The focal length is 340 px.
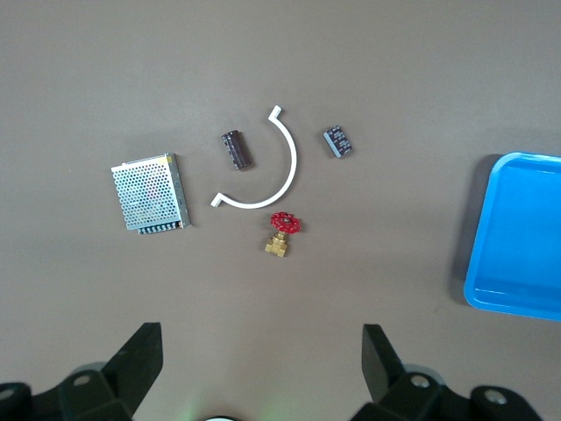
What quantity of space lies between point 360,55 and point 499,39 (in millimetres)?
215

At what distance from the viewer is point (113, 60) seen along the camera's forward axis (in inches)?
22.47

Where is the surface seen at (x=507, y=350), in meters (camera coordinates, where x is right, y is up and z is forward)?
(0.405, -0.246, 0.609)

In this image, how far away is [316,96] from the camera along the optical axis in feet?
1.832

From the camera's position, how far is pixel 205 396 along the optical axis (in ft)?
2.180

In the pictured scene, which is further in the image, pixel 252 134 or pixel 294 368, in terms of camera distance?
pixel 294 368

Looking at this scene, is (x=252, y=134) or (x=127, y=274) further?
(x=127, y=274)

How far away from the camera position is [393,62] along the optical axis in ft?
1.780

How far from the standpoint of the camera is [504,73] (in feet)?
1.754

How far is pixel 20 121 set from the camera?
598 millimetres

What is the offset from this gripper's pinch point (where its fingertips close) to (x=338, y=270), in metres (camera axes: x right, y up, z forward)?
(0.109, -0.038, 0.441)

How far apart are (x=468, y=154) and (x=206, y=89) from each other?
44.9 cm

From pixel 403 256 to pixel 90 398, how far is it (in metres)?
0.566

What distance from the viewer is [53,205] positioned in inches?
24.42

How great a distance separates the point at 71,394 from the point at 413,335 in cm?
62.2

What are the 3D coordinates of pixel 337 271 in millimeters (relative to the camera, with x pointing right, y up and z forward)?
(96, -102, 606)

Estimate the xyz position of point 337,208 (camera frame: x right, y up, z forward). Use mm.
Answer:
(94, 10, 587)

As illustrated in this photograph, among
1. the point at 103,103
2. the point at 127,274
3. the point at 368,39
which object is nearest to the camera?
the point at 368,39

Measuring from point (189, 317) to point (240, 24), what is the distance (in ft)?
1.713

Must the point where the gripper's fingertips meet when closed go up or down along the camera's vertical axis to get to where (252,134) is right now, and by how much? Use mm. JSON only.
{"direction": "up", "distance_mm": 197}

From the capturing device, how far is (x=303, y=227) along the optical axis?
0.597 meters

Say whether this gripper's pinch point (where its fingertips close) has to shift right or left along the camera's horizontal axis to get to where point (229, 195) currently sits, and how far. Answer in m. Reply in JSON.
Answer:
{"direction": "left", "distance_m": 0.084}

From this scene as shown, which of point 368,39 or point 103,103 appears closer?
point 368,39

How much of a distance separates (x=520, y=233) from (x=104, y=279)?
74.8cm

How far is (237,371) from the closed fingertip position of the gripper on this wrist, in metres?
0.549

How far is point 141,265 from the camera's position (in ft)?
2.061

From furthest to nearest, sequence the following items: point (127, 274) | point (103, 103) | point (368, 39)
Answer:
1. point (127, 274)
2. point (103, 103)
3. point (368, 39)
